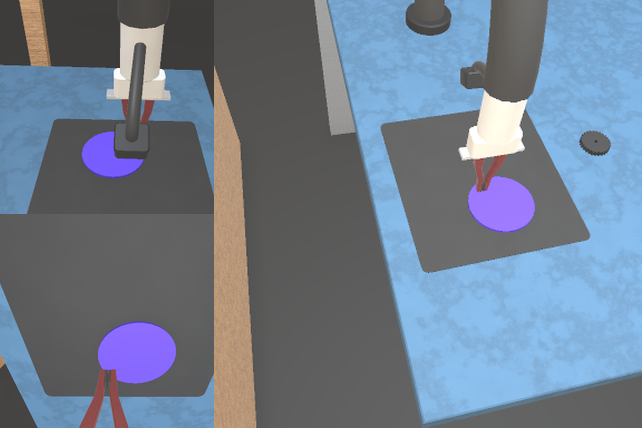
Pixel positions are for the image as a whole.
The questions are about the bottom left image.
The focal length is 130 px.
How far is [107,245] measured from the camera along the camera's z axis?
0.379 feet

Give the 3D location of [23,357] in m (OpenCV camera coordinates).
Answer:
(-0.116, 0.052, 0.185)

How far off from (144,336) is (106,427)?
22.6 centimetres

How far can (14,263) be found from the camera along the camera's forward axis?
5.08 inches

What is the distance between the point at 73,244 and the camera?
0.12 meters

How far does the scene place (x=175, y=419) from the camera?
231mm

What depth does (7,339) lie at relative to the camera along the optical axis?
172 millimetres

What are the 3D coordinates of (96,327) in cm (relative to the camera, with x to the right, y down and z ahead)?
(-1.2, 0.8, 15.5)

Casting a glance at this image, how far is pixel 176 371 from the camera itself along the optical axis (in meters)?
0.18

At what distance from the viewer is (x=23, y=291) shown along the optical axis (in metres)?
0.14

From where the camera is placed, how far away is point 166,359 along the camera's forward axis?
0.538 ft

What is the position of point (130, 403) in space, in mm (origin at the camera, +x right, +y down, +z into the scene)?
(42, 142, 217)

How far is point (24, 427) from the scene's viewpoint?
1785mm
